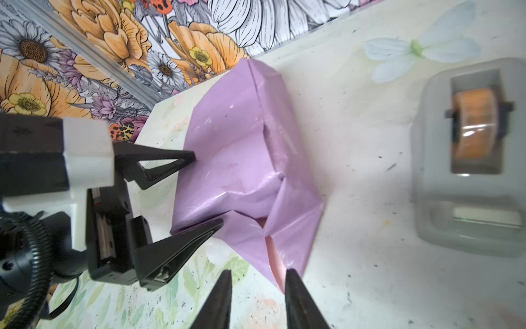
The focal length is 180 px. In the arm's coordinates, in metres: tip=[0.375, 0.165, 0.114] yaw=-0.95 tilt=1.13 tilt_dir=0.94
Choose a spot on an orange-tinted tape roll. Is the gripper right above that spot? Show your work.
Orange-tinted tape roll: at (475, 103)
Where the gripper would land: (320, 287)
Gap right in the picture ≈ 0.132 m
Gap up in the picture ≈ 0.086 m
Picture right, in the arm's axes = (cos(yaw), sin(yaw)) = (cos(-0.95), sin(-0.95)) = (0.582, -0.813)
Picture up, in the arm's axes = (-sin(yaw), cos(yaw)) = (0.813, 0.582)
Move = gap right * picture right + gap up * picture up = 0.132 * (0.582, -0.813) + 0.086 * (0.813, 0.582) = (0.147, -0.057) m
Goal = tip + move = (0.375, 0.165) + (0.147, -0.057) = (0.522, 0.108) m
Length of the move = sqrt(0.147^2 + (-0.057)^2) = 0.158 m
Lined up (within 0.02 m)? 0.158 >= 0.02, so no
